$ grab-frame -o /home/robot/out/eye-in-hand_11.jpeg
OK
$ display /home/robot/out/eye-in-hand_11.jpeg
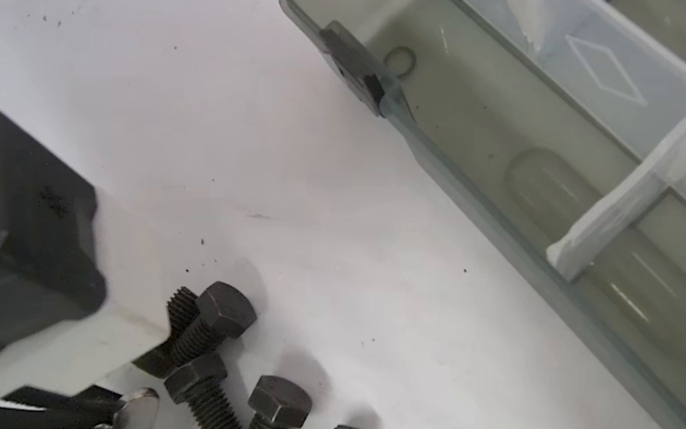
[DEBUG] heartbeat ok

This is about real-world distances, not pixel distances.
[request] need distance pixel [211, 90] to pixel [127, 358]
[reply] 18.6 centimeters
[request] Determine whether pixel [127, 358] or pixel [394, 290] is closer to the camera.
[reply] Pixel [127, 358]
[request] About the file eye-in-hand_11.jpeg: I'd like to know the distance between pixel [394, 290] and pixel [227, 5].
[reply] 17.8 centimeters
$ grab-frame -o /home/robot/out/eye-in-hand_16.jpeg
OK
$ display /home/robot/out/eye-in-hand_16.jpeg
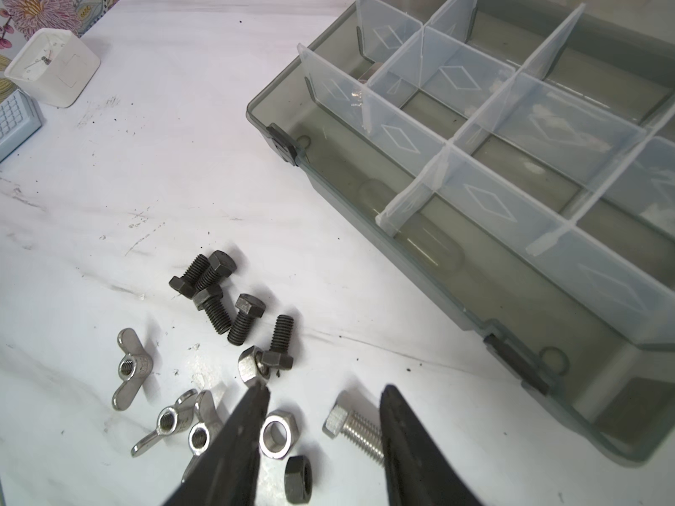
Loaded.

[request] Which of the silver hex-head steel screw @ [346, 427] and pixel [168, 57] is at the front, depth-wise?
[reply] The silver hex-head steel screw @ [346, 427]
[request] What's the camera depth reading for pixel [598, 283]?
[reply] 16.4 centimeters
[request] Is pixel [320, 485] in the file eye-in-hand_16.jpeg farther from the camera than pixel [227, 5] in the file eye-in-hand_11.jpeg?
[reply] No
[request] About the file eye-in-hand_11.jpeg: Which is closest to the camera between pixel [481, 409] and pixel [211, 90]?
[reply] Pixel [481, 409]
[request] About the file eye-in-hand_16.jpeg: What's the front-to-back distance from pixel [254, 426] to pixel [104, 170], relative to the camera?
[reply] 22.6 centimeters
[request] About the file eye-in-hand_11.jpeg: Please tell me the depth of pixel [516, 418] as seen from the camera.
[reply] 16.9 centimeters
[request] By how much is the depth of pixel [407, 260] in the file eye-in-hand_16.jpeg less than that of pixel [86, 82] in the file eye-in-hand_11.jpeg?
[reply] 14.4 centimeters
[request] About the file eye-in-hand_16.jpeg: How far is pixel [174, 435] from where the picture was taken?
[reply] 21.4 centimeters
